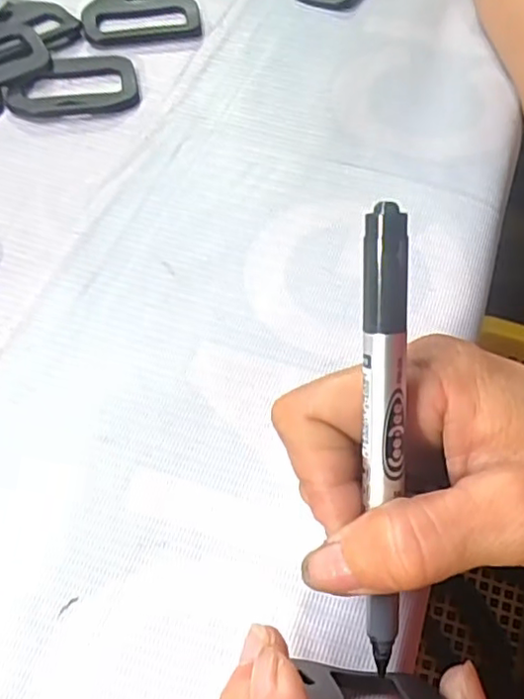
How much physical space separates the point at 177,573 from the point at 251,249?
0.141m

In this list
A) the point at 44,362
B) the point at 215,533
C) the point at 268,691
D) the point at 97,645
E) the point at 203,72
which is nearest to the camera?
the point at 268,691

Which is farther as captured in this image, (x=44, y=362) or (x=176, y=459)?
(x=44, y=362)

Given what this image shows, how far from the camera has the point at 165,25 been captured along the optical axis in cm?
37.0

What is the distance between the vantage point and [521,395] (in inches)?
6.00

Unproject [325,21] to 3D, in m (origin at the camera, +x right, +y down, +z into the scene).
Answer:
(0.036, -0.177, 0.378)

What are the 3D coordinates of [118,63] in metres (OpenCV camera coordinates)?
(-0.070, -0.138, 0.346)

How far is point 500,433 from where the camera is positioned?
149 mm

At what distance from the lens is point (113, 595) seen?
192mm

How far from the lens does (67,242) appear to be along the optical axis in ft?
0.921

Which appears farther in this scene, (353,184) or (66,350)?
(353,184)

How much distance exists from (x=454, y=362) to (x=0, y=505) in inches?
6.02

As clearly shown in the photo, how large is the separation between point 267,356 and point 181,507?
67mm

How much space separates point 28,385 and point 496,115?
25.8 centimetres

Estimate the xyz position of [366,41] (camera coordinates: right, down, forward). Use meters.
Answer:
(0.057, -0.162, 0.366)

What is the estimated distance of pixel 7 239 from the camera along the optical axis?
0.927 feet

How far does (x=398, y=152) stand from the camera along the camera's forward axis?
12.17 inches

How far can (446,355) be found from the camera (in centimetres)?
15.8

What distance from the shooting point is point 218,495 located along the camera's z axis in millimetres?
212

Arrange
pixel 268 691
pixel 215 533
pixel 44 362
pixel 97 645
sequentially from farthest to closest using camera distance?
1. pixel 44 362
2. pixel 215 533
3. pixel 97 645
4. pixel 268 691

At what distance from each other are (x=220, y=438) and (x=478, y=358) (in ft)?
0.329

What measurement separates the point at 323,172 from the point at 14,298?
0.478 feet

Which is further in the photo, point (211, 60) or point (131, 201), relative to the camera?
point (211, 60)
